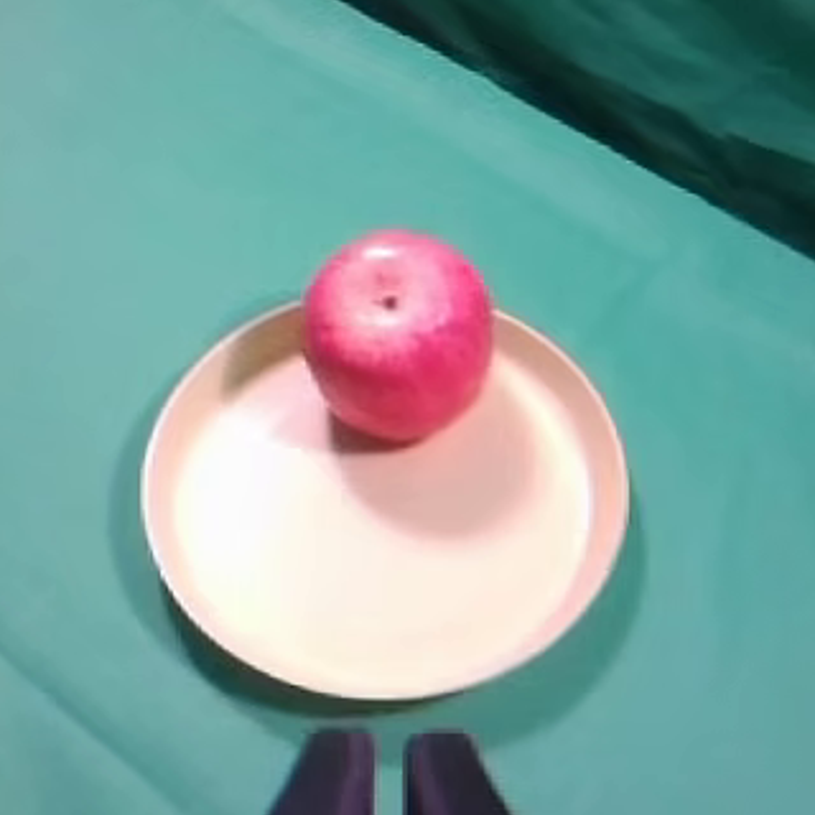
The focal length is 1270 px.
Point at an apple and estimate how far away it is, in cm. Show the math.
Pixel: (396, 309)
Opposite edges: (398, 230), (398, 441)
Span in the image = 441 - 230 = 211 px
Physical span ≈ 7.9 cm
Distance from the camera = focal length × physical span / span in the image = 1270 × 7.9 / 211 = 47.5 cm
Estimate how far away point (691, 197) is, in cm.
58.9
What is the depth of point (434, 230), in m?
0.575
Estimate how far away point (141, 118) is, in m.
0.614
